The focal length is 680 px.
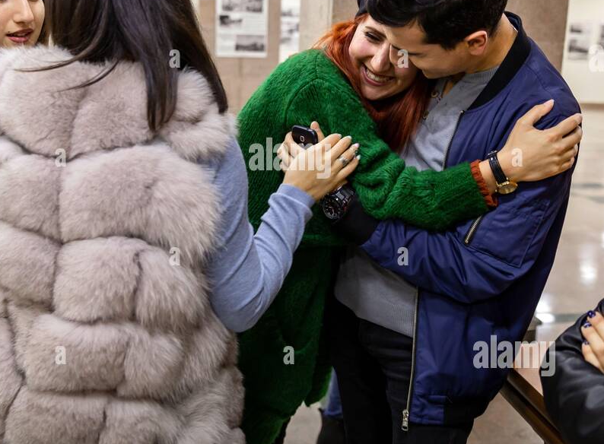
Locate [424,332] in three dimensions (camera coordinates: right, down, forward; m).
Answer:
(0.30, 0.27, 1.66)

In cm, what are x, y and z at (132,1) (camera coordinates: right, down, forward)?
(-30, -40, 120)

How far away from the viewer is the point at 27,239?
3.94ft

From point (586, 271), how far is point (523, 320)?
4581 mm

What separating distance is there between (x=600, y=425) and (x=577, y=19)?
73.4 ft

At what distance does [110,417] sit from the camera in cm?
127

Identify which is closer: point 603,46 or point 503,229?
point 503,229

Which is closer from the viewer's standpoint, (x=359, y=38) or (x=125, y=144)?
(x=125, y=144)

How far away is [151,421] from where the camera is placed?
1283 millimetres

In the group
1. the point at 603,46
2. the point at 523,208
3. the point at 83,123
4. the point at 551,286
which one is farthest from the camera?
the point at 603,46

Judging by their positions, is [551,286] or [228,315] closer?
[228,315]

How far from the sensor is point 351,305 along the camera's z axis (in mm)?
1818

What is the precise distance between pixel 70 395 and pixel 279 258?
1.56 ft

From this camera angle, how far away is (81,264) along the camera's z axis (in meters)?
1.18

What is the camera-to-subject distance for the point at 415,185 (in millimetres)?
1559

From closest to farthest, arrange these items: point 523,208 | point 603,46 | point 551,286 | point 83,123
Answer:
point 83,123
point 523,208
point 551,286
point 603,46

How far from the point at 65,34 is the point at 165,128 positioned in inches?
10.3

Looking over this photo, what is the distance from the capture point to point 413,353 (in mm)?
1675

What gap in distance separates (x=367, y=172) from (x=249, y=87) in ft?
35.3

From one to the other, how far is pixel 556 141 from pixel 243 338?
93 centimetres

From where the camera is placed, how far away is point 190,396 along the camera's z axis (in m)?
1.36

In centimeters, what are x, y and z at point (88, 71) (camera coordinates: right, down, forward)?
(-39, -27, 121)

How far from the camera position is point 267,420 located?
1.86m
